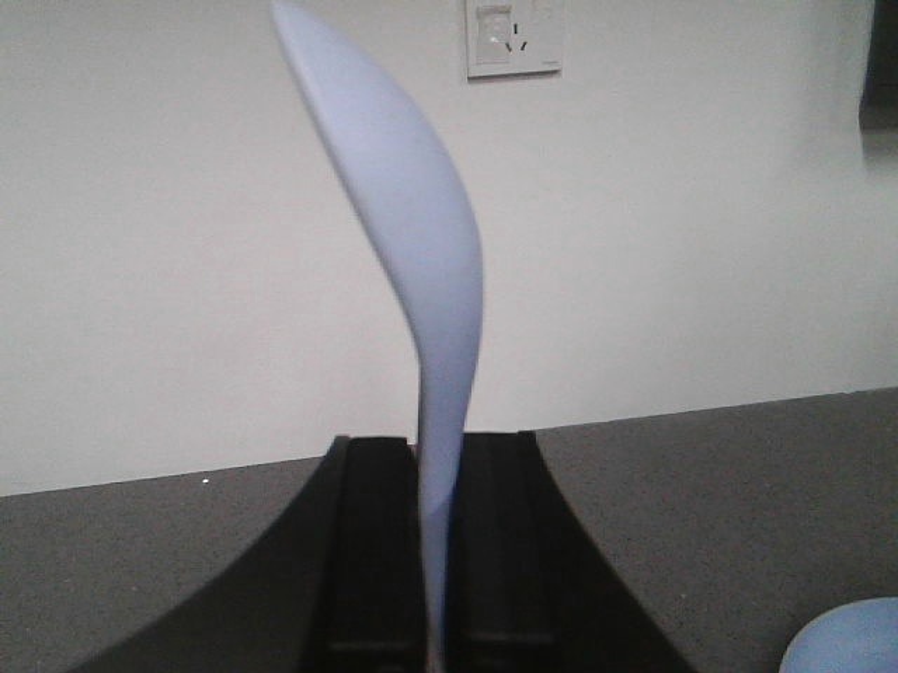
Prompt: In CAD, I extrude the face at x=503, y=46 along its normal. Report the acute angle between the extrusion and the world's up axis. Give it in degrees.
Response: 88°

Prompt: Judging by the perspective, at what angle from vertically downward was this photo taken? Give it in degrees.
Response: 68°

